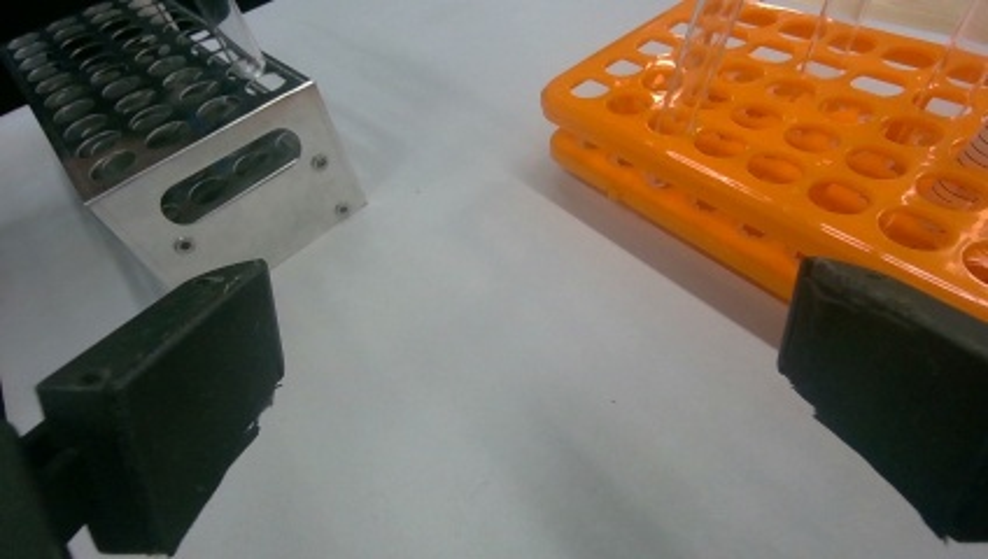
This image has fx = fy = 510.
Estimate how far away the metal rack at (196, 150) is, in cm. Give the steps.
True span ≈ 9.9 cm
Edge pixels: (75, 189), (294, 70)
Span in the image = sqrt((294 - 75)^2 + (189 - 70)^2) = 249 px
Distance = focal length * true span / span in the image = 510 * 9.9 / 249 = 20.3 cm
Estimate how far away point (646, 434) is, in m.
0.174
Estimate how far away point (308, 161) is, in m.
0.240
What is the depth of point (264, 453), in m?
0.191
